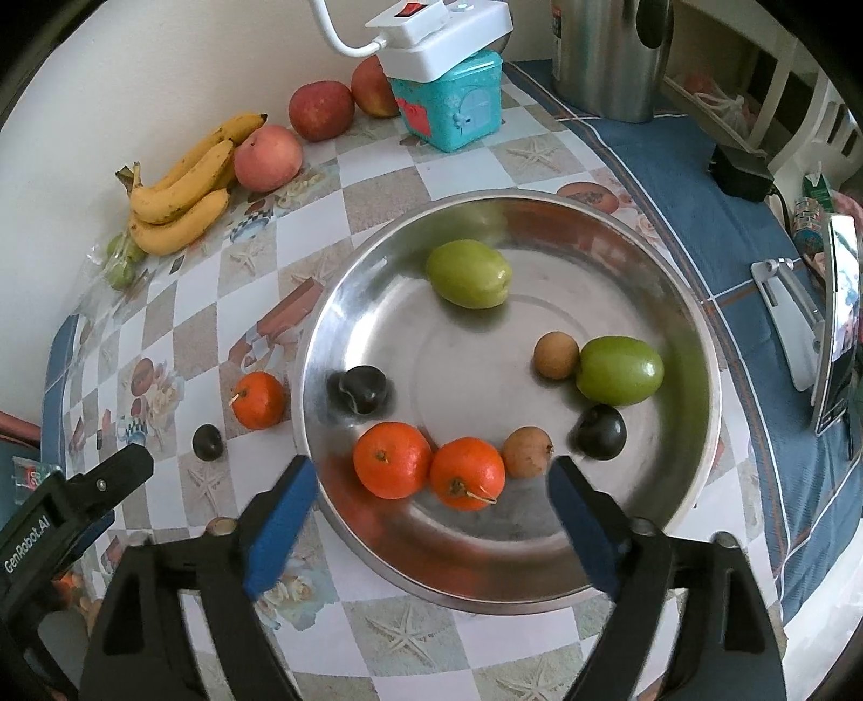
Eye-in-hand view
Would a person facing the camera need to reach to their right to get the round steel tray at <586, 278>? No
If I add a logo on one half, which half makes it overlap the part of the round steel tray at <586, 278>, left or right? Right
